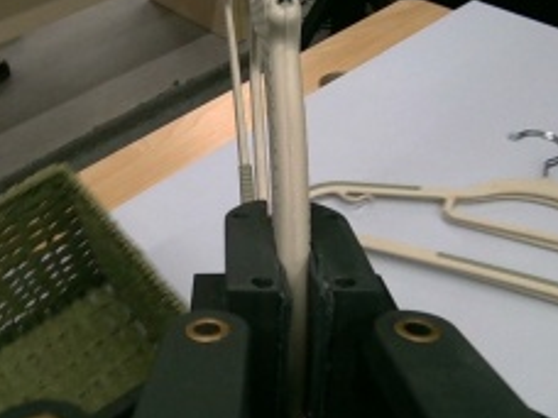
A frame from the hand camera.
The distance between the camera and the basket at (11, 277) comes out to 0.36 meters.
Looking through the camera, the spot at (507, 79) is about 0.62 meters away.
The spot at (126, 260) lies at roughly 0.32 meters from the camera.
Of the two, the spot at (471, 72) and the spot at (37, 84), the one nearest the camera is the spot at (471, 72).
